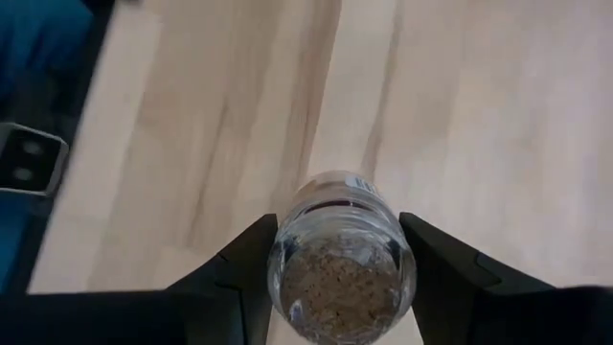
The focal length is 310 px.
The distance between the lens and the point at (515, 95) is 8.7 inches.
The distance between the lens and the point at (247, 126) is 9.1 inches.
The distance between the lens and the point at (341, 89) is 9.1 inches.
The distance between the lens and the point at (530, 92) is 8.7 inches.
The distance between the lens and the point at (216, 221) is 8.8 inches.
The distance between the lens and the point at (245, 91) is 9.3 inches.
